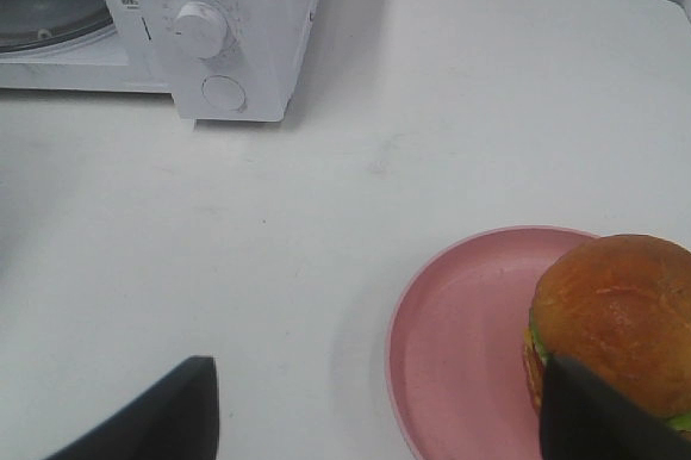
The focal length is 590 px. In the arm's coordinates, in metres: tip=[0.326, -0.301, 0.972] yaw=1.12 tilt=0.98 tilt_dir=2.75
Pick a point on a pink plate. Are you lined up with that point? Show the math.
Pink plate: pixel (460, 384)
Spot straight below the gripper: below the picture
Error right in the picture ≈ 0.034 m
Error up in the picture ≈ 0.097 m
Picture right, in the arm's axes = (cos(yaw), sin(yaw)) = (cos(1.12), sin(1.12)) = (0.436, 0.900)
Picture up, in the arm's axes = (-sin(yaw), cos(yaw)) = (-0.900, 0.436)
Move = error right × picture right + error up × picture up = 0.034 × (0.436, 0.900) + 0.097 × (-0.900, 0.436) = (-0.072, 0.073) m
New position = tip + move = (0.326, -0.301) + (-0.072, 0.073) = (0.254, -0.228) m
Length of the move = √((-0.072)² + 0.073²) = 0.103 m
Lined up (within 0.02 m)? 0.103 ≥ 0.02, so no
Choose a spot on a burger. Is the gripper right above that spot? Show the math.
Burger: pixel (639, 325)
Spot straight below the gripper: below the picture
Error right in the picture ≈ 0.117 m
Error up in the picture ≈ 0.090 m
Picture right, in the arm's axes = (cos(yaw), sin(yaw)) = (cos(1.12), sin(1.12)) = (0.436, 0.900)
Picture up, in the arm's axes = (-sin(yaw), cos(yaw)) = (-0.900, 0.436)
Move = error right × picture right + error up × picture up = 0.117 × (0.436, 0.900) + 0.090 × (-0.900, 0.436) = (-0.030, 0.145) m
New position = tip + move = (0.326, -0.301) + (-0.030, 0.145) = (0.296, -0.156) m
Length of the move = √((-0.030)² + 0.145²) = 0.148 m
Lined up (within 0.02 m)? 0.148 ≥ 0.02, so no
